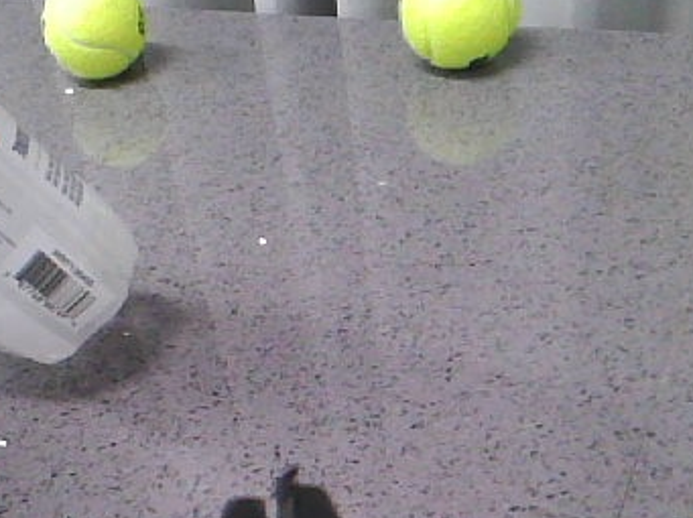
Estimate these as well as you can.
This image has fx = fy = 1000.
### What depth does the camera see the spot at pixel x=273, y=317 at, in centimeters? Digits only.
43.4

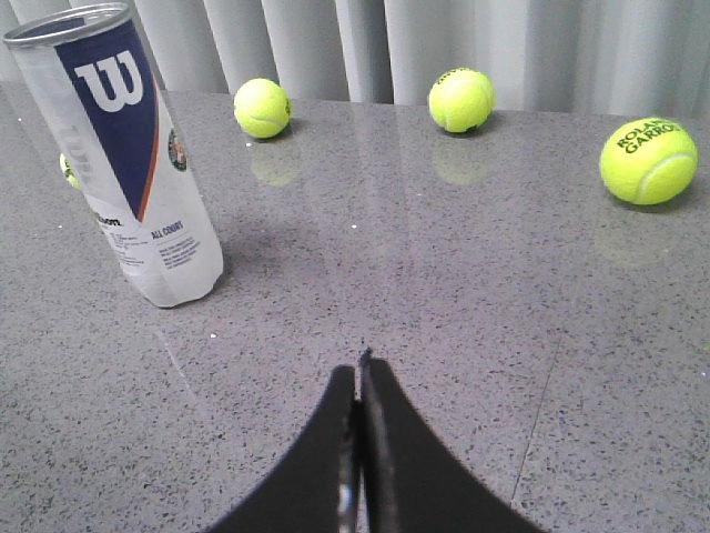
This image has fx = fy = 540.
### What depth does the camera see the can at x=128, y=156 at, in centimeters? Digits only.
34.7

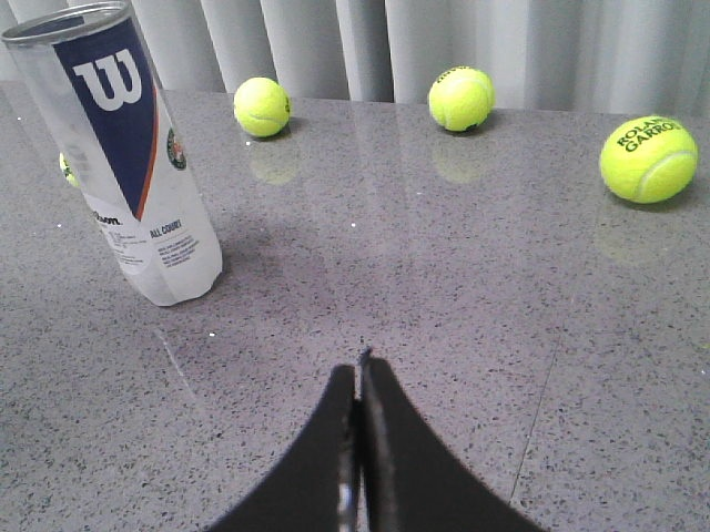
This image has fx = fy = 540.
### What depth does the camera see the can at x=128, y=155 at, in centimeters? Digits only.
34.6

